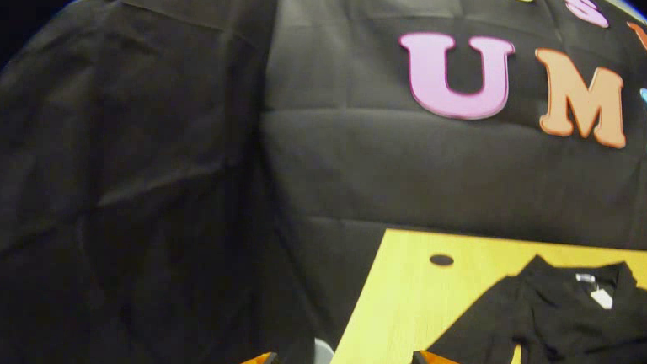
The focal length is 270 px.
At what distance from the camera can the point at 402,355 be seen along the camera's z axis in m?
0.25

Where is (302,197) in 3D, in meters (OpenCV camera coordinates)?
(-0.065, 0.052, 0.806)

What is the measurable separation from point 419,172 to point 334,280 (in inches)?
19.27

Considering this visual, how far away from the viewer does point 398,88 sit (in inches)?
26.27

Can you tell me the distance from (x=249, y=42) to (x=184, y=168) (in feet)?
1.54

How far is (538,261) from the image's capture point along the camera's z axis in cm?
41.6

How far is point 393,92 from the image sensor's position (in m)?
0.67

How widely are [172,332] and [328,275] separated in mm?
575

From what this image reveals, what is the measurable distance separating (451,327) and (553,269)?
1.085 feet

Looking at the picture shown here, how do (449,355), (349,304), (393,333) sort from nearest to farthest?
(449,355) → (393,333) → (349,304)

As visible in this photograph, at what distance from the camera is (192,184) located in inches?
19.13

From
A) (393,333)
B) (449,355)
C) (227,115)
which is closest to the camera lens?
(449,355)

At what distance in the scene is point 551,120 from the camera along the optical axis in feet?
1.65

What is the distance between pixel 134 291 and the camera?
31.3 cm

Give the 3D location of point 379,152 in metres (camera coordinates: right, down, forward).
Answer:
(0.148, -0.092, 0.704)

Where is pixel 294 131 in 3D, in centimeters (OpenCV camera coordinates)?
(-8.7, -17.2, 78.7)

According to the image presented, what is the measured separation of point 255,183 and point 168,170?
1.106 ft

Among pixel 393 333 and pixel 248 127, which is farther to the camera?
pixel 248 127

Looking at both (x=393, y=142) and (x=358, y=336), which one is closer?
(x=358, y=336)

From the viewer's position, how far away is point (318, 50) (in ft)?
2.40

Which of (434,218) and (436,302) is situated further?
(434,218)

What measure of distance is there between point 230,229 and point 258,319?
317 mm

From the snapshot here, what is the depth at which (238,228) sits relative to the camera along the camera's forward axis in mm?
635
